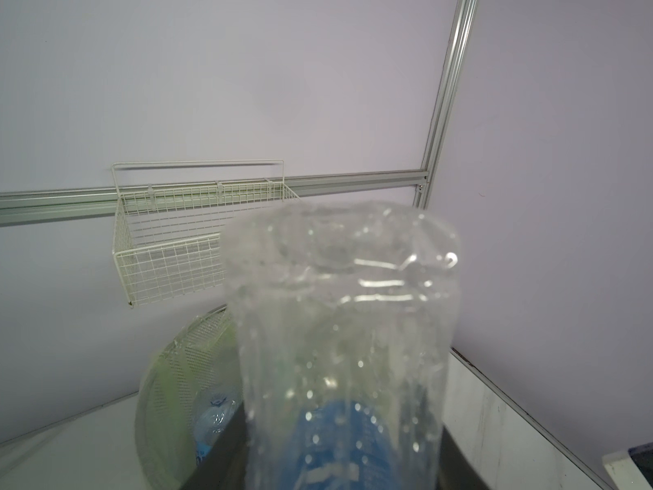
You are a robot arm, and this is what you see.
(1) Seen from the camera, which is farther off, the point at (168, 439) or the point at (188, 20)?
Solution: point at (188, 20)
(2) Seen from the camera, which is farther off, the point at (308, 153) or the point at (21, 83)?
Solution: point at (308, 153)
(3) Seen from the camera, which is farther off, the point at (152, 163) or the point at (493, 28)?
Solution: point at (493, 28)
